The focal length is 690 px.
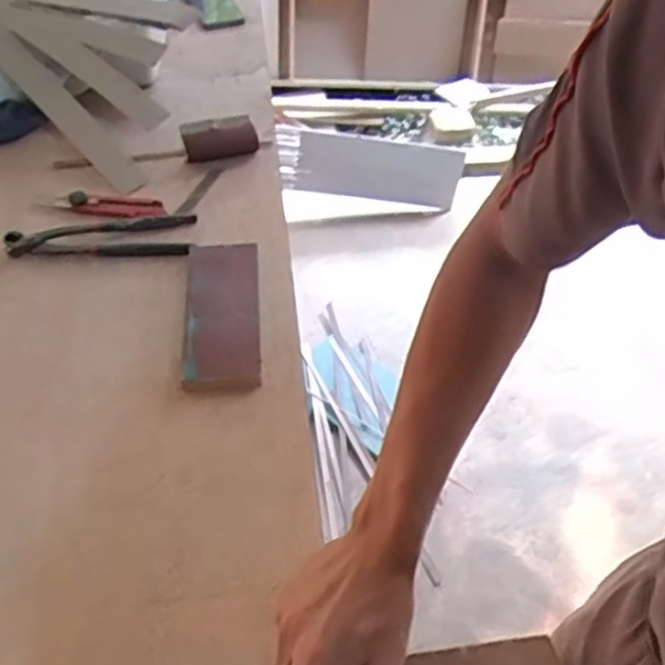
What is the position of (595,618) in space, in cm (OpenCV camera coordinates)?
(16.9, 18.3, 44.3)

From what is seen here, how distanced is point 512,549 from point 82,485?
1.16m

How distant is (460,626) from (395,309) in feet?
3.09

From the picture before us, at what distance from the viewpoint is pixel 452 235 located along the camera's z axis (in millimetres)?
2280

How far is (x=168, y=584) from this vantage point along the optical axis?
1.838 feet

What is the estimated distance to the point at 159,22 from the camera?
1102 millimetres

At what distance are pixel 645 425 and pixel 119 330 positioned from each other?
1459 millimetres

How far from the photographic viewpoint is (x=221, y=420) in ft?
2.23

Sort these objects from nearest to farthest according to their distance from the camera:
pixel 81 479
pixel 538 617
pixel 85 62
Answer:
pixel 81 479
pixel 85 62
pixel 538 617

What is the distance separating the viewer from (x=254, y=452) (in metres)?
0.66

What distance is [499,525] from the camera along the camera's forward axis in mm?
1570

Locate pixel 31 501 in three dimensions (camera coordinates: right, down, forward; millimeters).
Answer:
(-270, 152, 622)

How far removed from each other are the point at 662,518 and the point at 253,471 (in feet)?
4.24

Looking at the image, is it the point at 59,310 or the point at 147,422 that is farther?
the point at 59,310

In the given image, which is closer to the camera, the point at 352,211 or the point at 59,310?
the point at 59,310

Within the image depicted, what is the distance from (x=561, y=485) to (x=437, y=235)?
3.079 ft

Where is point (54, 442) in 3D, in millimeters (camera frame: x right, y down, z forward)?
(-265, 105, 660)

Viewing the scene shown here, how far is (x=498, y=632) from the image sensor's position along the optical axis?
53.46 inches

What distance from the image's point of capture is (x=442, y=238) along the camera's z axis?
2.29 meters

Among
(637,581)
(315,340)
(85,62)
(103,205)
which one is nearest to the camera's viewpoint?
(637,581)

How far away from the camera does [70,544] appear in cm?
58.5

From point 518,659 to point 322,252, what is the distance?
181.6cm

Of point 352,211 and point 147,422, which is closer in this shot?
point 147,422
